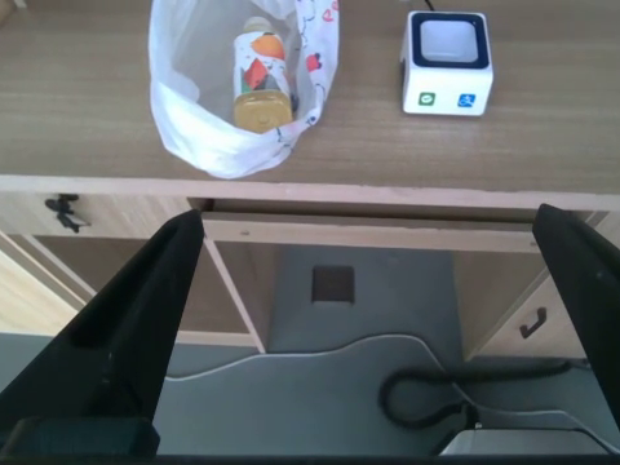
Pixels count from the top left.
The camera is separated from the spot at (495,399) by 1003 millimetres.
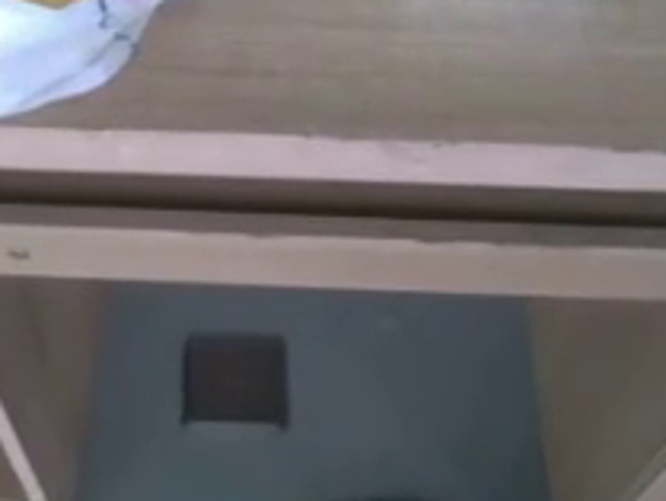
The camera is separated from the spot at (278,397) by 1167 millimetres.
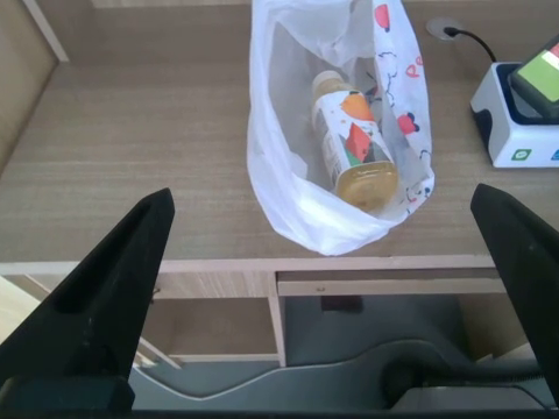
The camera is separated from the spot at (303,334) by 1053 millimetres.
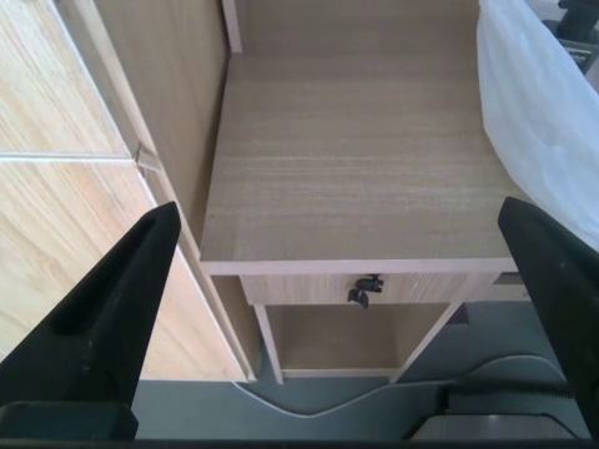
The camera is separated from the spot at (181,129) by 399 millimetres.
